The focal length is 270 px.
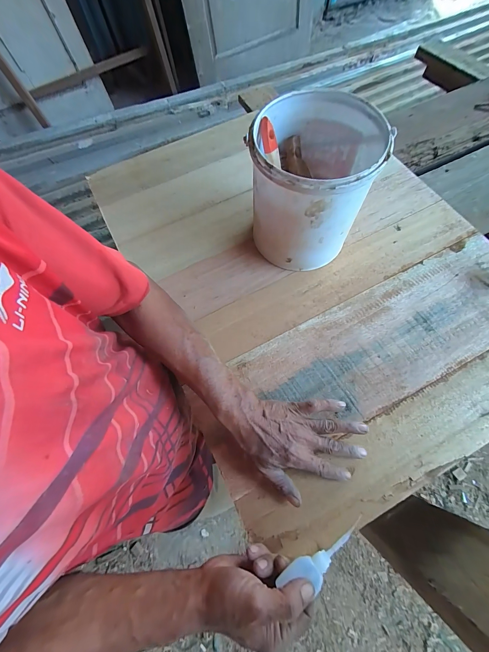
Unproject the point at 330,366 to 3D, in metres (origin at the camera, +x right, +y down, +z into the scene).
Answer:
(0.138, 0.065, 0.425)

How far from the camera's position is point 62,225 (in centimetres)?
24.7

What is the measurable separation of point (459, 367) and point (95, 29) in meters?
2.72

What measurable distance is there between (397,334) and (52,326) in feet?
1.53

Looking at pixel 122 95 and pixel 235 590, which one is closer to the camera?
pixel 235 590

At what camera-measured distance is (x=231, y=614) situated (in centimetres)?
26.0

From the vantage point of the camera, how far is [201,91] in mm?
1388

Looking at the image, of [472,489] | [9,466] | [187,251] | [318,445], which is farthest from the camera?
[472,489]

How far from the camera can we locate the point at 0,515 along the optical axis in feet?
0.52

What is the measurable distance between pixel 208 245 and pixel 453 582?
604 mm

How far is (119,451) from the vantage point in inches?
10.61

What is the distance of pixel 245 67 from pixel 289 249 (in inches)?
97.09

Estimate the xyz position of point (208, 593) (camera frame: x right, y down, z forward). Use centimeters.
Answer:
(-3.8, 28.0, 27.8)

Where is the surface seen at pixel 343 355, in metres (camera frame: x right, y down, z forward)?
(0.161, 0.048, 0.431)

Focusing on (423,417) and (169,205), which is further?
(169,205)

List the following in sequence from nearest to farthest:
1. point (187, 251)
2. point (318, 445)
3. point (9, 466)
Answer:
1. point (9, 466)
2. point (318, 445)
3. point (187, 251)

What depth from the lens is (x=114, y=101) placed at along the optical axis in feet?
6.55

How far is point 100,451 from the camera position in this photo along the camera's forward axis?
0.24 metres

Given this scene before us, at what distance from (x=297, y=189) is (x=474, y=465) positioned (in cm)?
141.0

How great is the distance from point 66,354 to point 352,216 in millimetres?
398

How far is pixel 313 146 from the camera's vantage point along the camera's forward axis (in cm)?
44.2

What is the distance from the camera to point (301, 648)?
90.9 cm
